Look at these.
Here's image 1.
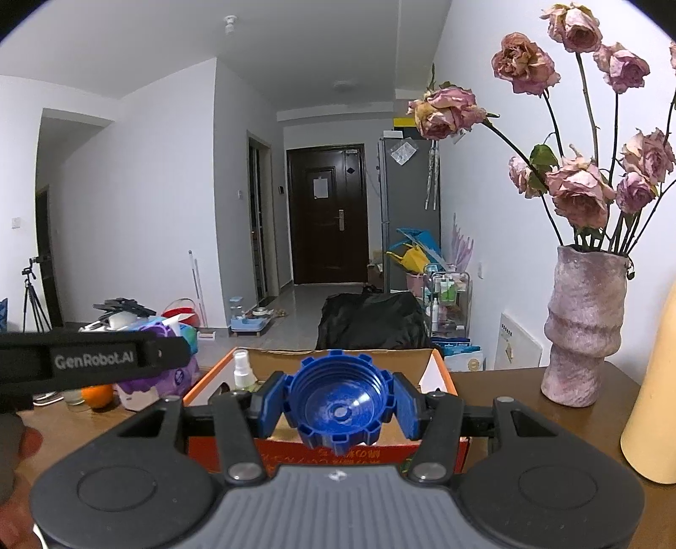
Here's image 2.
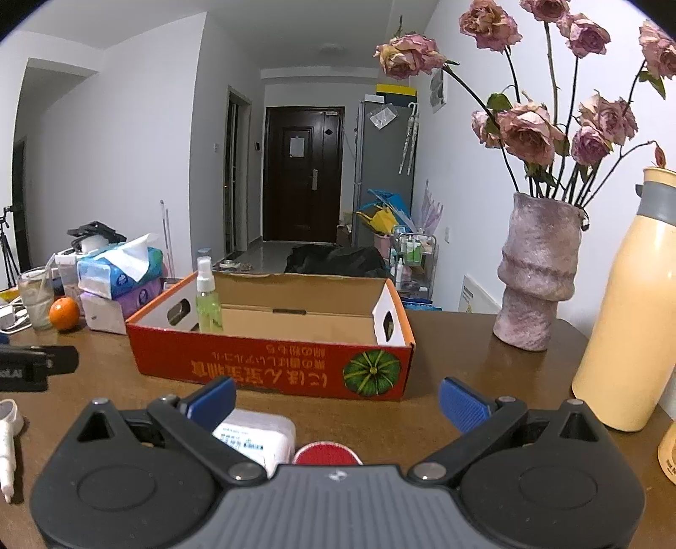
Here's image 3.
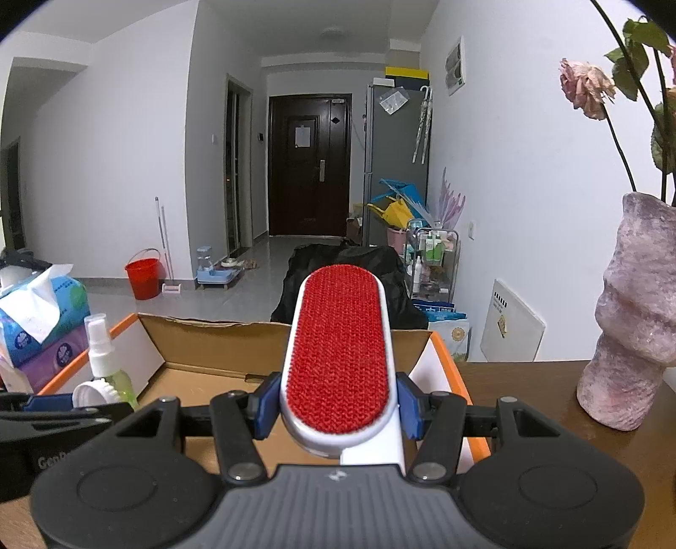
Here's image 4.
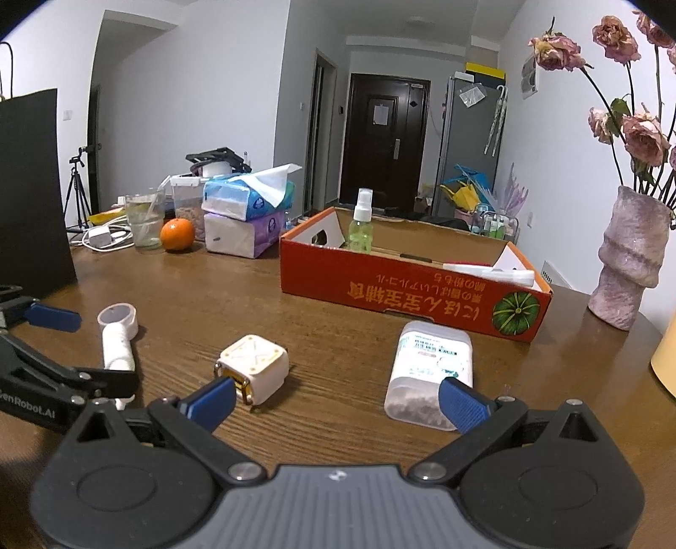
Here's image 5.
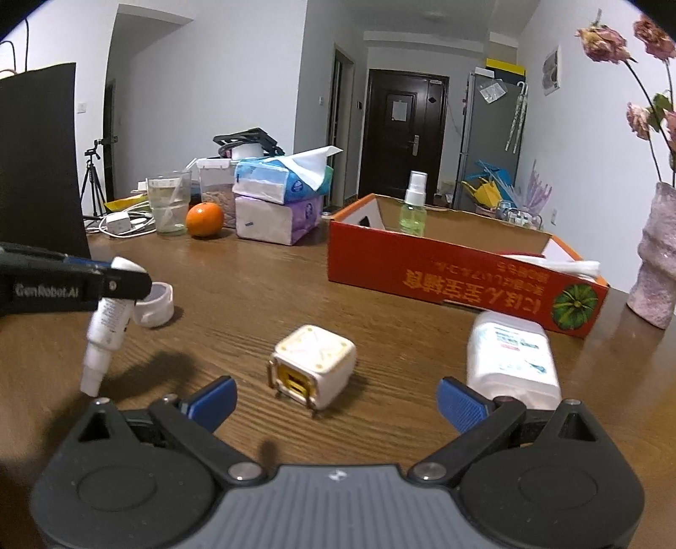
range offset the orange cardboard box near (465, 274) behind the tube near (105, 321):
0.5 ft.
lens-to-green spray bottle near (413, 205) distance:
1.2 ft.
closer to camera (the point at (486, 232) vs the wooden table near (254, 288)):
The wooden table near (254, 288).
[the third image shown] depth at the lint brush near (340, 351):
0.5 ft.
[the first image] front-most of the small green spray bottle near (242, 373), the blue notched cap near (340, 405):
The blue notched cap.
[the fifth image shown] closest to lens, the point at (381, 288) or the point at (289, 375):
The point at (289, 375).
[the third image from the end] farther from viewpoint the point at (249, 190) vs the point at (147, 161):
The point at (249, 190).
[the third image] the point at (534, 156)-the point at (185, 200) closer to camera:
The point at (534, 156).
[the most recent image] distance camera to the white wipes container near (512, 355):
0.6 ft.
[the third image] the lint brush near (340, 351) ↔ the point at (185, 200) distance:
8.6 ft.
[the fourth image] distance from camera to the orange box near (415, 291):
1.1 ft.
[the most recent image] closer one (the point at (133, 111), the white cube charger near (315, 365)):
The white cube charger near (315, 365).
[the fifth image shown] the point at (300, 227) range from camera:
1.6 ft.
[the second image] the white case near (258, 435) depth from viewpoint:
0.7 ft.
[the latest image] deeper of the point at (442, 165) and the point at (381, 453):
The point at (442, 165).
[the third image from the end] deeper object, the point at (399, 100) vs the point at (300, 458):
The point at (399, 100).
